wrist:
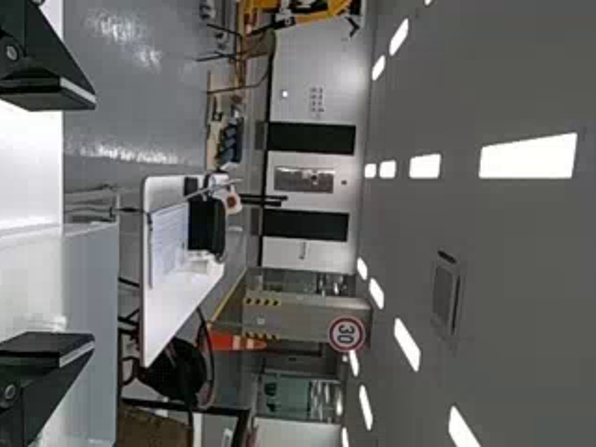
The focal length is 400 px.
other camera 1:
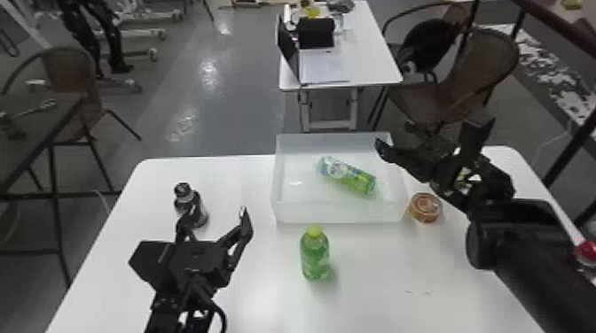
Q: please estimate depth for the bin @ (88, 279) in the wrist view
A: ~2 feet
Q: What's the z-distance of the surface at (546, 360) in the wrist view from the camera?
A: ~8 feet
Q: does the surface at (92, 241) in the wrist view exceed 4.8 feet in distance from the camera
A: no
